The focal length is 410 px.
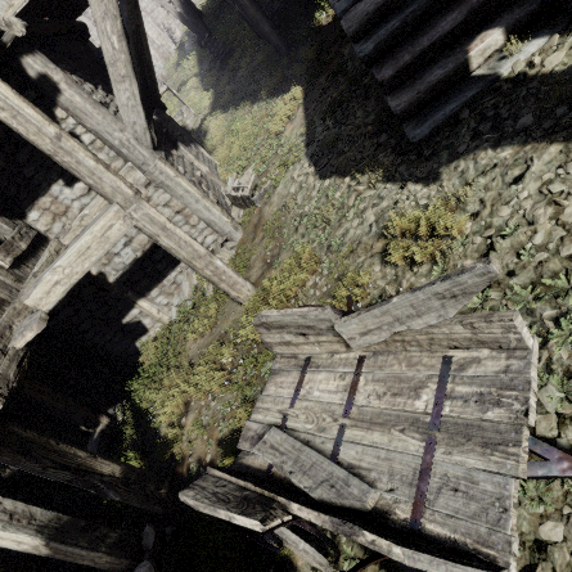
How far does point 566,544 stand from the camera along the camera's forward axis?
8.99 ft

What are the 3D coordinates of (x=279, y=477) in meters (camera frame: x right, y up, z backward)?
(-0.05, -1.82, -3.91)

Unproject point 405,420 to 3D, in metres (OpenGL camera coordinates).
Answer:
(0.94, -1.06, -3.18)

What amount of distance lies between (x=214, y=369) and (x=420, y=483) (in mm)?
4756

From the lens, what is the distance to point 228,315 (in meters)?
7.96

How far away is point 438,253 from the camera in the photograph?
4668 millimetres

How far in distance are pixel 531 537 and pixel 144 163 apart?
8113 millimetres

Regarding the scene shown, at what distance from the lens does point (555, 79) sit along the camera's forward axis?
4773 mm

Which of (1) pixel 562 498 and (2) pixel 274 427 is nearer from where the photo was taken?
(1) pixel 562 498

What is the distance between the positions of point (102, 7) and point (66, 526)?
298 inches

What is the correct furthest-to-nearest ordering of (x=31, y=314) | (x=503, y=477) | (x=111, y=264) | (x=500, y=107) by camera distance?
(x=111, y=264)
(x=31, y=314)
(x=500, y=107)
(x=503, y=477)

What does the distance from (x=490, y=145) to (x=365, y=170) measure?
7.10 feet

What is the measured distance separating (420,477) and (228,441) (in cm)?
378

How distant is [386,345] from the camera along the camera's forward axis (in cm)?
362

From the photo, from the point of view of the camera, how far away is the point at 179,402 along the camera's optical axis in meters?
7.44

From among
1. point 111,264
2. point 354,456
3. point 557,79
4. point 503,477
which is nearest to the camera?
point 503,477

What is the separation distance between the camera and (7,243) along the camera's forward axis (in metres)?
7.34

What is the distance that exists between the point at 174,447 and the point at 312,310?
4362mm

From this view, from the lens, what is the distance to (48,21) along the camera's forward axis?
8296 mm

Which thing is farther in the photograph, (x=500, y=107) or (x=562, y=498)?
(x=500, y=107)

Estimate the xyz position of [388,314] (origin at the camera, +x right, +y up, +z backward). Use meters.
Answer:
(0.82, -0.22, -3.21)

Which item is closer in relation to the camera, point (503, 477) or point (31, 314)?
point (503, 477)

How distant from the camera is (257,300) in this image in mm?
6902
